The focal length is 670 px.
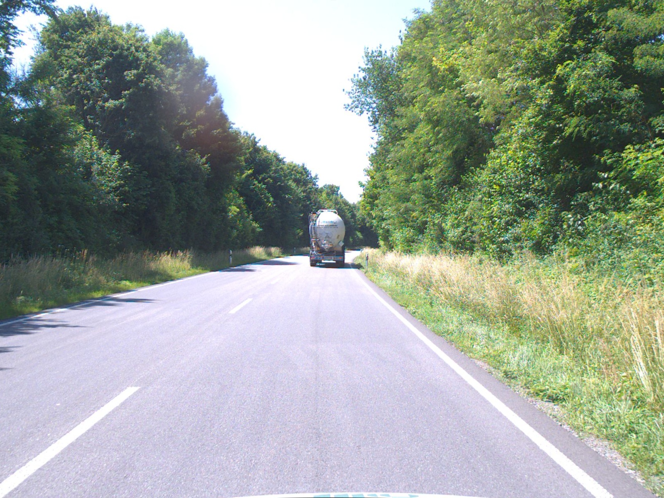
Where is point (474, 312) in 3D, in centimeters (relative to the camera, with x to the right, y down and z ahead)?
(267, 113, 1260)

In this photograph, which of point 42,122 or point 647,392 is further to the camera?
point 42,122

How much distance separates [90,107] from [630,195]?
112 feet

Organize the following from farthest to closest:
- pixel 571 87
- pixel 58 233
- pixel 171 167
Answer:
pixel 171 167 → pixel 58 233 → pixel 571 87

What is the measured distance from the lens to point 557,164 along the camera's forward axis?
1891 centimetres

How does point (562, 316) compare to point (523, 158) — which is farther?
point (523, 158)

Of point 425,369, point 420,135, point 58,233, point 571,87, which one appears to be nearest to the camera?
point 425,369

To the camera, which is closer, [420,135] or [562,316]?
[562,316]

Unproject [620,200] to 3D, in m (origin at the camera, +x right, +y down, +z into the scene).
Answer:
(6.40, -1.02, 14.85)

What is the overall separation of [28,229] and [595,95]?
20.8 meters

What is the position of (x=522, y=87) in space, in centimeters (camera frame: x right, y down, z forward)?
(624, -503, 2194)

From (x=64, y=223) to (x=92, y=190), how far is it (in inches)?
72.0

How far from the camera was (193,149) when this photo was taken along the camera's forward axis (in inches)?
2062

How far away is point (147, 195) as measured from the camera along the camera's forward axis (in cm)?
4190

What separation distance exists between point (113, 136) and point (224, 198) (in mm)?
18622

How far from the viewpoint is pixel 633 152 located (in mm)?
14259

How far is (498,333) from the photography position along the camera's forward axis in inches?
426

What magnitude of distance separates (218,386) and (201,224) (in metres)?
46.8

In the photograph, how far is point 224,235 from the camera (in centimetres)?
6149

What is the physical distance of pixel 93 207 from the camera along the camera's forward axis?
31406mm

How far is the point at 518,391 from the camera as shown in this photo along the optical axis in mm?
7306

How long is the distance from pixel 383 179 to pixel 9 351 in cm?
4975

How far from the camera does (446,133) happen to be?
3400cm
